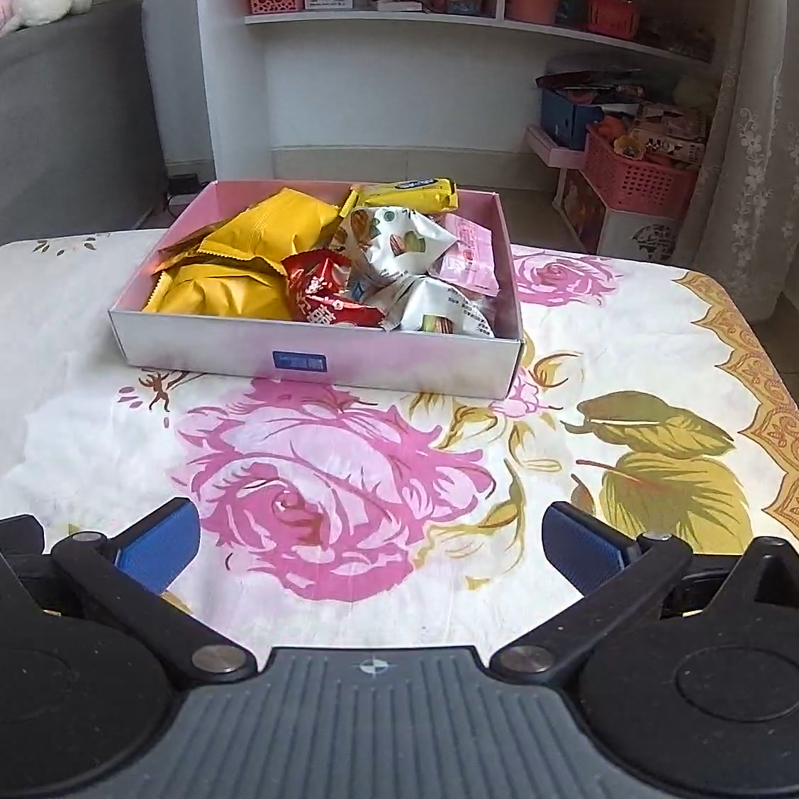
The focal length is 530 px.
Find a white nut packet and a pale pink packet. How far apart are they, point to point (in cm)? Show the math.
White nut packet: pixel (415, 304), depth ≈ 29.4 cm
Pale pink packet: pixel (466, 266), depth ≈ 32.2 cm
Difference across the image ≈ 4.5 cm
Depth difference = 32.2 - 29.4 = 2.8 cm
Total distance = √(difference across the image² + depth difference²) = √(4.5² + 2.8²) = 5.3 cm
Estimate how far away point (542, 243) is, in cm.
106.5
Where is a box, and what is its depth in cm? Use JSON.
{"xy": [411, 361], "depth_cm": 29.7}
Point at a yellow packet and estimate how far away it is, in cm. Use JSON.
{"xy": [431, 196], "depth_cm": 36.7}
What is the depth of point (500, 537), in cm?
24.7
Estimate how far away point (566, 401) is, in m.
0.31
